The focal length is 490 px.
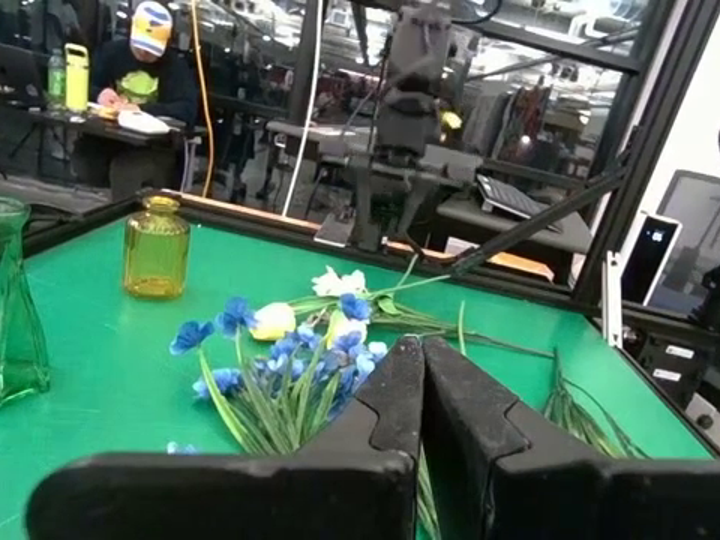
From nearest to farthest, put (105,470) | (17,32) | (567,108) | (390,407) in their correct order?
(105,470) < (390,407) < (17,32) < (567,108)

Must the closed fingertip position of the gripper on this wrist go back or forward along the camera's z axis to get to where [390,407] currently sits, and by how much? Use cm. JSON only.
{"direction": "back", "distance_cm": 3.8}

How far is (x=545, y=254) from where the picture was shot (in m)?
1.033

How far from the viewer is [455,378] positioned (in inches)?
3.22

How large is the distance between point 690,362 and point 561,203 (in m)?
0.349

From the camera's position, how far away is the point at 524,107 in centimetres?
350.6

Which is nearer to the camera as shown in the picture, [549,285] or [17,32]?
[549,285]

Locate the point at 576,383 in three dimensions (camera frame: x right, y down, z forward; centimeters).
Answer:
(25.2, 13.2, 55.4)

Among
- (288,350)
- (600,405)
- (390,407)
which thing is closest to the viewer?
(390,407)

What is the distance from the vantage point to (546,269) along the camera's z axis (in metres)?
1.030

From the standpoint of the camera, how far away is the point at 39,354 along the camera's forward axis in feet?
1.193

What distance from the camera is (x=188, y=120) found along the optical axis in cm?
246.5

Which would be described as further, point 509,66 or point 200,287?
point 509,66

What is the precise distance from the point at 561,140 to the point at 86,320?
360.3cm

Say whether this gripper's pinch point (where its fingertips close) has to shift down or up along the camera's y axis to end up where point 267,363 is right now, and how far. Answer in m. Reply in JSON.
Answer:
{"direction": "down", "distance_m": 0.054}

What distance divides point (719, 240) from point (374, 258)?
2932 millimetres

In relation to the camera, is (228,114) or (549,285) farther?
(228,114)

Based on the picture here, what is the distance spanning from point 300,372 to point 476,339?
11.87 inches

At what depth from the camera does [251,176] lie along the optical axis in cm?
337.9

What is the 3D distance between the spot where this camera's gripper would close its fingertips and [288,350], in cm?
30.9

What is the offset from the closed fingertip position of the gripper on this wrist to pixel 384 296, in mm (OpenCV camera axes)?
(21, 15, 548)

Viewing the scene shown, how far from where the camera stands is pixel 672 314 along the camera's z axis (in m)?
0.832

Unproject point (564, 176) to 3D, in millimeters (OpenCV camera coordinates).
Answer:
(1504, -687, 3522)

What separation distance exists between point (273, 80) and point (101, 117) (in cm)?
141.7

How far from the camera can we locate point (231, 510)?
36 millimetres

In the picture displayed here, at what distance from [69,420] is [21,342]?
0.066 meters

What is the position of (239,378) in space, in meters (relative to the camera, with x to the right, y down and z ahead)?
(-0.093, 0.084, 0.376)
